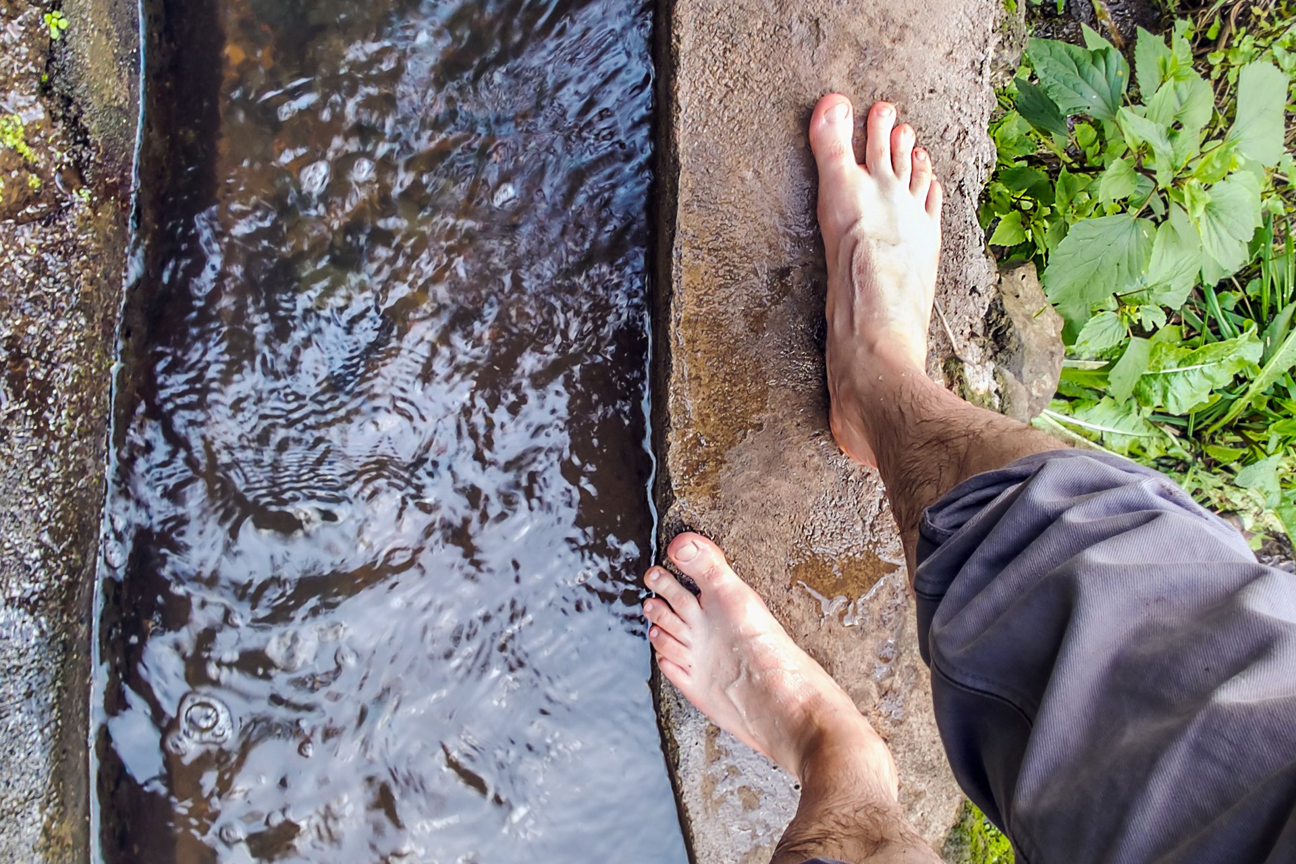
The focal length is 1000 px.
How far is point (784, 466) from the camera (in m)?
0.738
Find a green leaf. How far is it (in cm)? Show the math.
Pixel: (1194, 372)
Edge pixels: (1134, 394), (1261, 346)
Size in pixels = √((1261 - 1134)² + (394 - 346)²) = 136 px
Real size ≈ 11.4 cm
Depth = focal length · real size / size in pixels = 1000 · 11.4 / 136 = 83.8 cm
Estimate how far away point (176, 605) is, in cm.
73.0
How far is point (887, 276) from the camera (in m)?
0.733
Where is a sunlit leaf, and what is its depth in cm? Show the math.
Pixel: (1097, 263)
Edge pixels: (1054, 302), (1147, 219)
Size in pixels = √((1147 - 1054)² + (302 - 219)²) = 125 px
Real size ≈ 8.3 cm
Depth = focal length · real size / size in pixels = 1000 · 8.3 / 125 = 66.4 cm
